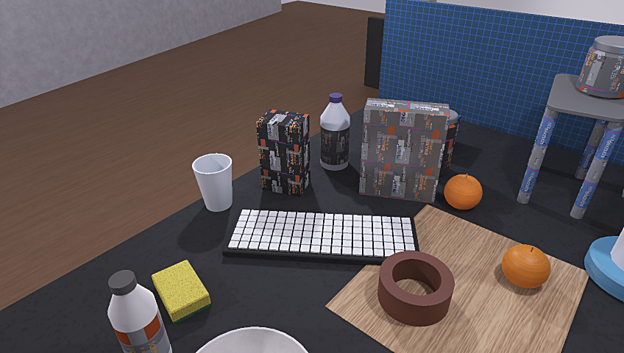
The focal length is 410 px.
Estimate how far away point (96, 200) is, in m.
2.010
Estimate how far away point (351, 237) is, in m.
0.767
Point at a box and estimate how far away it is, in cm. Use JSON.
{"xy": [284, 151], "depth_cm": 85.5}
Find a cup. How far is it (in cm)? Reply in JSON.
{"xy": [215, 182], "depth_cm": 81.6}
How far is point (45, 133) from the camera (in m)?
2.627
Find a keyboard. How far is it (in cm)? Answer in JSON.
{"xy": [319, 236], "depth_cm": 76.9}
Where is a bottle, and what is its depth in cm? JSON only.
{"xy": [335, 134], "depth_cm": 94.4}
